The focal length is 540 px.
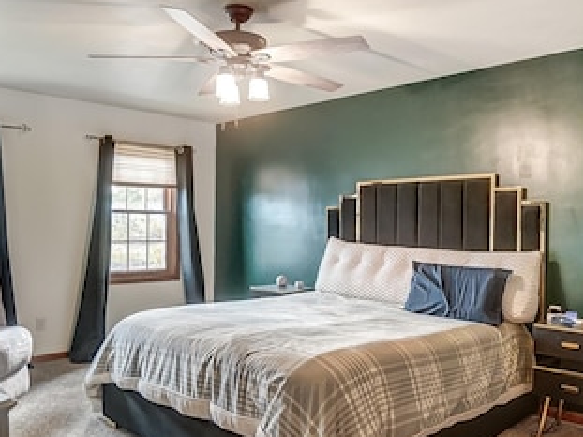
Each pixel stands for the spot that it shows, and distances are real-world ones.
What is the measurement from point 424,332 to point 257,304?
4.64ft

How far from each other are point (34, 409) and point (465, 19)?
3.83 meters

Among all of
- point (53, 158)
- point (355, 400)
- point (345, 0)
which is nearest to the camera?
point (355, 400)

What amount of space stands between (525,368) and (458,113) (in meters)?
2.03

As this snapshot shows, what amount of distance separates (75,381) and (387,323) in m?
2.79

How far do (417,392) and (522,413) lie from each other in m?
1.39

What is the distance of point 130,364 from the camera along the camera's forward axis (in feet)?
10.6

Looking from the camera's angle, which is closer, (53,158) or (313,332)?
(313,332)

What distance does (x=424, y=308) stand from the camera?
11.9ft

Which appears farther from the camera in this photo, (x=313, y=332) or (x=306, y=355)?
(x=313, y=332)

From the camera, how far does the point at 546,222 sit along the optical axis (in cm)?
370

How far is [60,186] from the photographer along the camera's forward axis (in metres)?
5.36

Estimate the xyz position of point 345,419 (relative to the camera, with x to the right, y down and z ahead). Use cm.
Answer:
(24, 85, 224)

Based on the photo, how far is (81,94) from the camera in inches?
206

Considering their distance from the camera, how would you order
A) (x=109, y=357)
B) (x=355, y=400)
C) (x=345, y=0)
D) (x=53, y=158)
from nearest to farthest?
(x=355, y=400) < (x=345, y=0) < (x=109, y=357) < (x=53, y=158)

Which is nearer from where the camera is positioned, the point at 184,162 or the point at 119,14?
the point at 119,14

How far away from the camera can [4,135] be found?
16.5 feet

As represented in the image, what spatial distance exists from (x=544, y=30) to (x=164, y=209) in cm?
435

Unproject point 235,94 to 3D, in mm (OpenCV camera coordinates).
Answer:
(-296, -677, 3002)

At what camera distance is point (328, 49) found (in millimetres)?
2773

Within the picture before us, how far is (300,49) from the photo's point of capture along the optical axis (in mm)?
2813

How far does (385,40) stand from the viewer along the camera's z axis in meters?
3.51

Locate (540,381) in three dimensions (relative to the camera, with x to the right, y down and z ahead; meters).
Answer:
(1.57, 1.02, 3.22)
